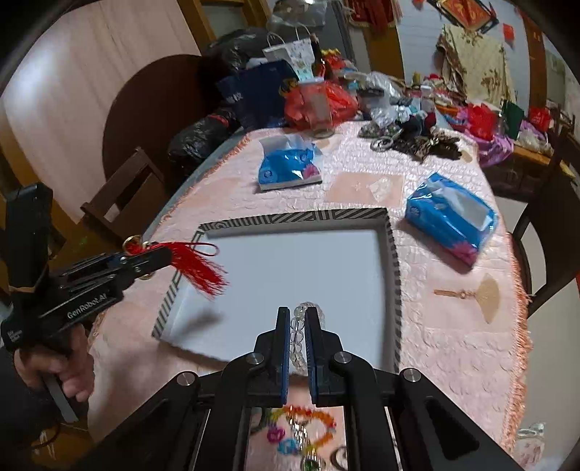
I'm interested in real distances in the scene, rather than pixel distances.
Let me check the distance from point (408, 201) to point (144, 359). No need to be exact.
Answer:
I'd say 490mm.
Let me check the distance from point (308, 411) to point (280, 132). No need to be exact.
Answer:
I'd say 732mm.
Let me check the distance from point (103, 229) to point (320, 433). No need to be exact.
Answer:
I'd say 924mm.
